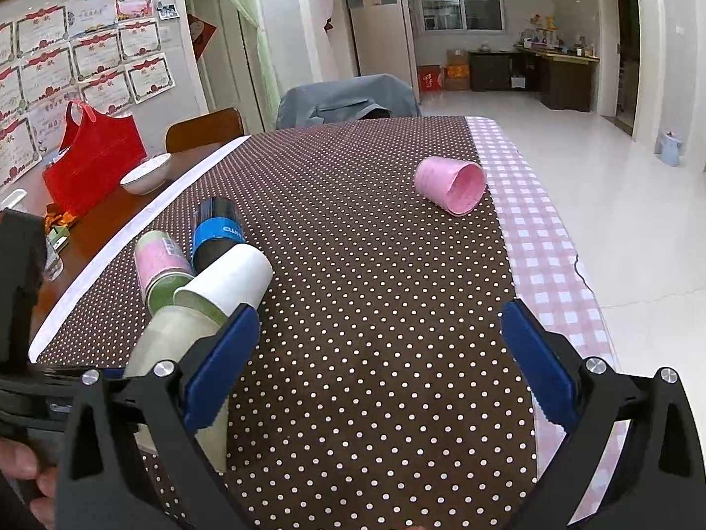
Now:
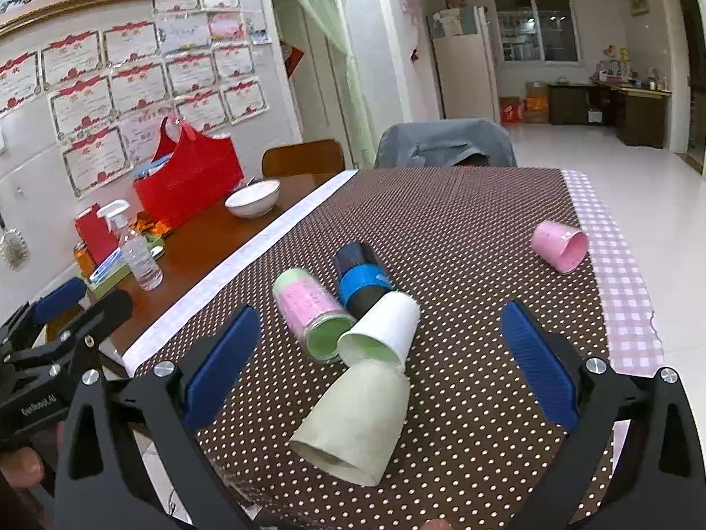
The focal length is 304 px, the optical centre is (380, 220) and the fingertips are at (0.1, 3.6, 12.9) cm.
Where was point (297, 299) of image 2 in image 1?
[145, 261]
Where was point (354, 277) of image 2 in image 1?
[203, 231]
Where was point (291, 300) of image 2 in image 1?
[141, 263]
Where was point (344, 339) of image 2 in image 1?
[176, 297]
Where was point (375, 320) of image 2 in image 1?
[211, 275]
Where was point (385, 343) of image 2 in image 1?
[207, 296]
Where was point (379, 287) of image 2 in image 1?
[227, 239]
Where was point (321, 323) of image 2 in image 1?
[160, 282]
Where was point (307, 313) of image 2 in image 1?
[149, 273]
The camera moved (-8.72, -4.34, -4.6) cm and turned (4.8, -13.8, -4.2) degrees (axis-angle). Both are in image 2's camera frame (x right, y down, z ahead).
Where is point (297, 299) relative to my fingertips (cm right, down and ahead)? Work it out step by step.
Same point in image 1: (145, 261)
Lens distortion: too large to triangulate
Depth ≈ 34.4 cm
Right of the camera ≈ -9.9 cm
Down from the camera ≈ 9.4 cm
From the fingertips = (right, down, depth) - fingertips = (-9.9, 9.4, 34.4) - (0.1, 3.6, 12.9) = (-10.0, 5.8, 21.5) cm
If I closed now, would that point be between the fingertips? no
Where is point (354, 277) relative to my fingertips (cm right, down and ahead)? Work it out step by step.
Same point in image 1: (203, 231)
Lens distortion: too large to triangulate
Depth ≈ 36.8 cm
Right of the camera = (x - centre x) · depth / focal length = (354 - 380) · 36.8 / 304 = -3.1 cm
Down from the camera = (y - centre y) · depth / focal length = (277 - 220) · 36.8 / 304 = 6.9 cm
From the fingertips = (right, down, depth) - fingertips = (-3.1, 6.9, 36.8) - (0.1, 3.6, 12.9) = (-3.2, 3.3, 23.9) cm
If I closed now, would that point be between the fingertips? no
